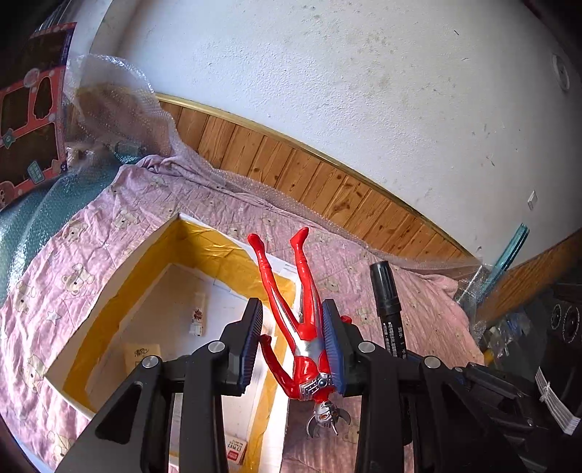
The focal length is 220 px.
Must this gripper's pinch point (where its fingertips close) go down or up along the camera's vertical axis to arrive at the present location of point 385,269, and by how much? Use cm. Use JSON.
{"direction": "up", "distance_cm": 2.1}

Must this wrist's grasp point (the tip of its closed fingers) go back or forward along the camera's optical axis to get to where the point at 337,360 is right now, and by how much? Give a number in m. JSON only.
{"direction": "back", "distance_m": 0.055}

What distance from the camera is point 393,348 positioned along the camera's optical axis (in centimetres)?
11.4

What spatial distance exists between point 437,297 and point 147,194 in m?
1.096

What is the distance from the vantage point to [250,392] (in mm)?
276

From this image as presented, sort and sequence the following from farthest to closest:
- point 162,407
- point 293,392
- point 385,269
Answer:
point 385,269 > point 293,392 > point 162,407

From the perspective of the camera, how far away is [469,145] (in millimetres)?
553

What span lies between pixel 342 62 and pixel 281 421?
754 mm

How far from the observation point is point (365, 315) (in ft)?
1.737

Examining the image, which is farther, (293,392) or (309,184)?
(309,184)

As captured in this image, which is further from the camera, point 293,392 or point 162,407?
point 293,392

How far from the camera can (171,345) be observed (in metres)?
0.273

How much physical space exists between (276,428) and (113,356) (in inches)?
9.11

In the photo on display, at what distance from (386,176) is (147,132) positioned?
77.9 cm

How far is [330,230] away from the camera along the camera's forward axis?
762 mm

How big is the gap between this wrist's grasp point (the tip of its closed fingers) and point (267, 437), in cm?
17.0

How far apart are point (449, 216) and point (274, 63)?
2.722 feet

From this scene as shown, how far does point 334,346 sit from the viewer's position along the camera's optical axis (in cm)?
8.2

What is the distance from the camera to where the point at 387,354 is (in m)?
0.072

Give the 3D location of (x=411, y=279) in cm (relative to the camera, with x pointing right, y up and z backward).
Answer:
(50.0, -13.8, -82.2)

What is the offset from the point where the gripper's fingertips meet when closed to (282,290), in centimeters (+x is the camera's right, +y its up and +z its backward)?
(-1.4, -3.9, -24.6)

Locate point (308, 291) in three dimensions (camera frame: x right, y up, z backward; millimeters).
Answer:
(10, -26, -125)

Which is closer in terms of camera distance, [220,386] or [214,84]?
[220,386]

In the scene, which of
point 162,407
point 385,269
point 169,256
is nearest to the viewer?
point 162,407

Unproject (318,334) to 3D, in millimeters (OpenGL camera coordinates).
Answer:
(15, -46, -110)

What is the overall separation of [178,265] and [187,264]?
0.022 m

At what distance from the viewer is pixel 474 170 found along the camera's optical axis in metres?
0.605
